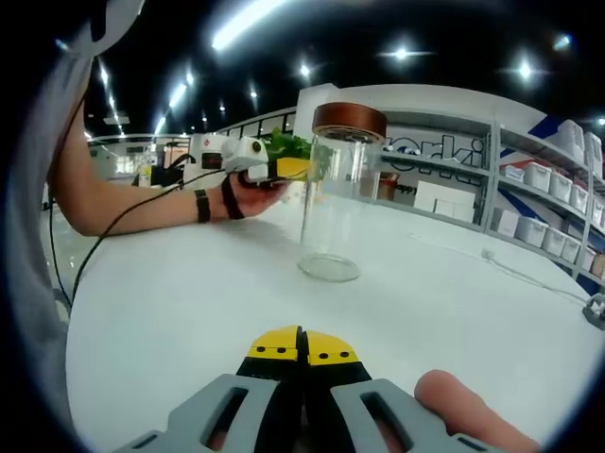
Please tell me the depth of the point at (x=434, y=347) as seen from the camera. Answer: Estimated at 0.11 m.
I'd like the distance from the camera to the point at (x=194, y=98). Answer: Estimated at 3.26 m.
how far apart the point at (x=194, y=98) and the point at (x=434, y=347) Answer: Somewhere around 5.24 m.
Is the gap between the camera and the point at (x=390, y=324) smaller than 0.2 m? Answer: Yes.
